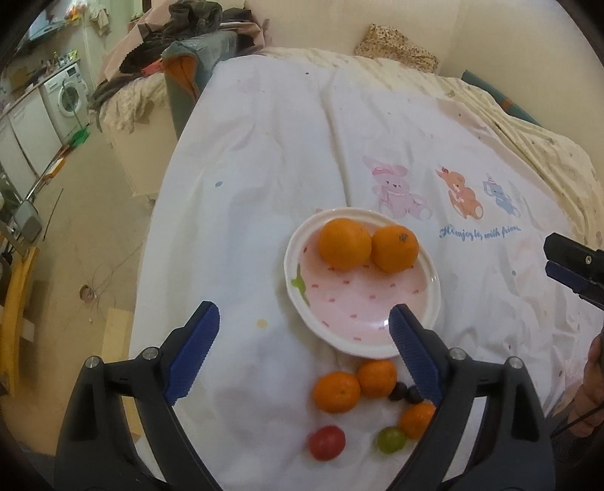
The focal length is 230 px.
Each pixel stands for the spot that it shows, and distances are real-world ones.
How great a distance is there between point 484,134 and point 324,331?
34.23 inches

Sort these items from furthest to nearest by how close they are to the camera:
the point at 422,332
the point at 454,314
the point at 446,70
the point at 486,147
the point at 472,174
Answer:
the point at 446,70, the point at 486,147, the point at 472,174, the point at 454,314, the point at 422,332

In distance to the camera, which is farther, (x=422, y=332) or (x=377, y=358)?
(x=377, y=358)

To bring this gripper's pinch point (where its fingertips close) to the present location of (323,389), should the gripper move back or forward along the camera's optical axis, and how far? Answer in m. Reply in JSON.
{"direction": "forward", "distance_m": 0.045}

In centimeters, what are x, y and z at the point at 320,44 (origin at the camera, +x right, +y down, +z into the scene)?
(11.0, -125.9, 107.2)

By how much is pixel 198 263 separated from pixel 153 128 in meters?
0.596

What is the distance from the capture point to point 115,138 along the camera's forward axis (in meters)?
0.520

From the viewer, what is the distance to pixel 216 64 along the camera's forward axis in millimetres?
350

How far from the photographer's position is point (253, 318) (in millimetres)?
209

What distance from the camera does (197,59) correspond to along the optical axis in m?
0.266

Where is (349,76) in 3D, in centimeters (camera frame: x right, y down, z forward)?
(16.2, -58.7, 65.8)

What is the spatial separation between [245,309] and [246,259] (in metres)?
0.057

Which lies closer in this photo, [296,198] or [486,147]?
[296,198]

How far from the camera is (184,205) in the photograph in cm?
27.1

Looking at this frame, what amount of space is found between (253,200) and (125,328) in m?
0.568

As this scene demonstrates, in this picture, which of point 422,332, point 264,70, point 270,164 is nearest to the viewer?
point 422,332

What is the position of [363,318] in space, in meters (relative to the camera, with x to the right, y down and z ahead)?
(0.068, 0.085, 0.248)

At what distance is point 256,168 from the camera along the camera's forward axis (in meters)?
0.321

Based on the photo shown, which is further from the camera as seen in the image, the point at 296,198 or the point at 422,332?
the point at 296,198

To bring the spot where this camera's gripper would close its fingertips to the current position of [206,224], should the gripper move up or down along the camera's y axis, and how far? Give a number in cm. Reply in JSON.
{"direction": "up", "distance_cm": 5.5}

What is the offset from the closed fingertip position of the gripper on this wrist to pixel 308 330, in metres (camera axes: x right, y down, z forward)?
(0.005, 0.053, 0.092)

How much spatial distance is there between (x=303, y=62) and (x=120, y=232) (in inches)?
39.86

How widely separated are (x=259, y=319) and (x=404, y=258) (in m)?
0.175

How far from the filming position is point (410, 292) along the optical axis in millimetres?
272

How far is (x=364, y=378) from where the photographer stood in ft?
0.613

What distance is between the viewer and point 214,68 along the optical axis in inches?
13.38

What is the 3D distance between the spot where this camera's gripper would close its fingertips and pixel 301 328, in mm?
103
